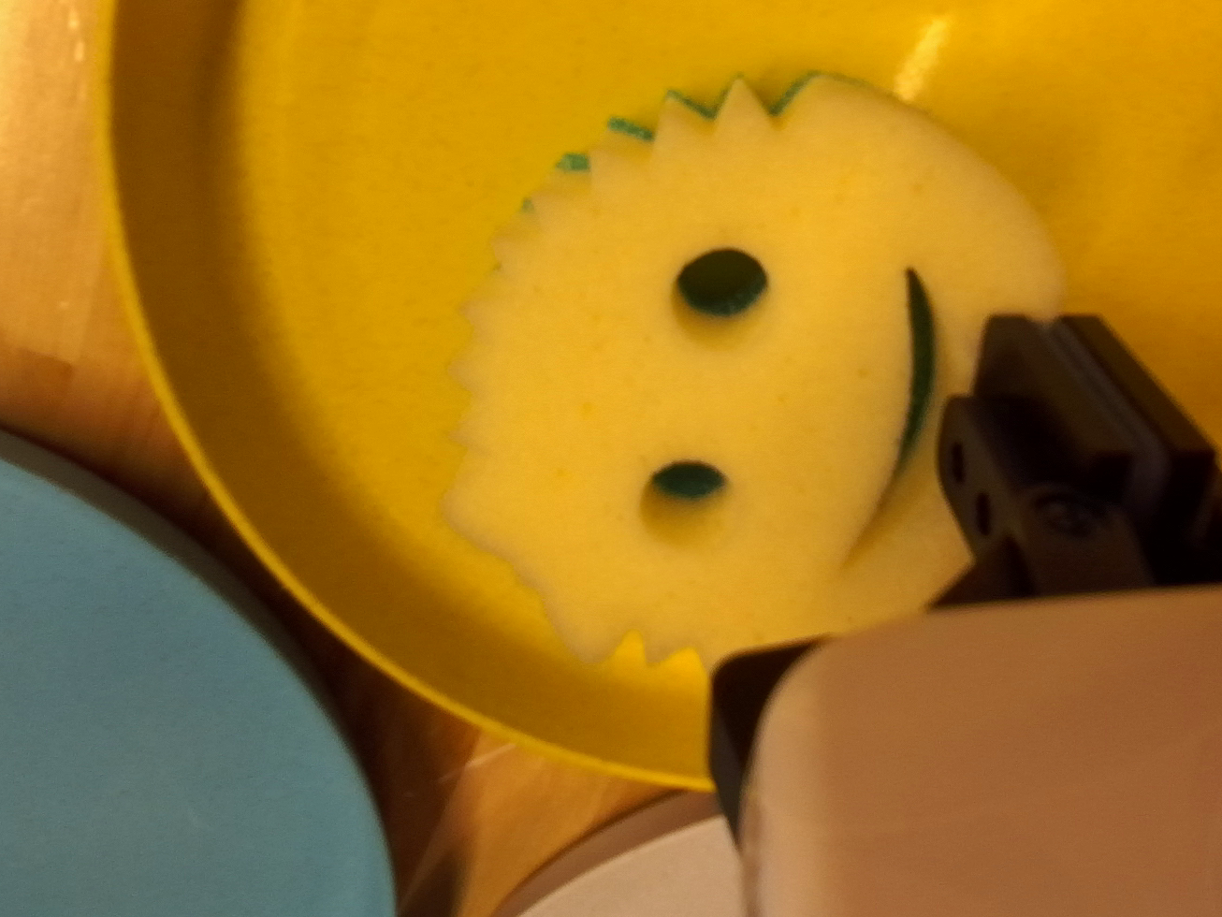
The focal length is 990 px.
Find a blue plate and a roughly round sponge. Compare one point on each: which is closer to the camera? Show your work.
Blue plate: pixel (46, 743), depth ≈ 22.4 cm
Roughly round sponge: pixel (763, 262), depth ≈ 15.7 cm
Depths: 15.7 < 22.4
Answer: roughly round sponge
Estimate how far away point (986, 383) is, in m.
0.151
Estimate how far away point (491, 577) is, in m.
0.214
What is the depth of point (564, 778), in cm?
24.3
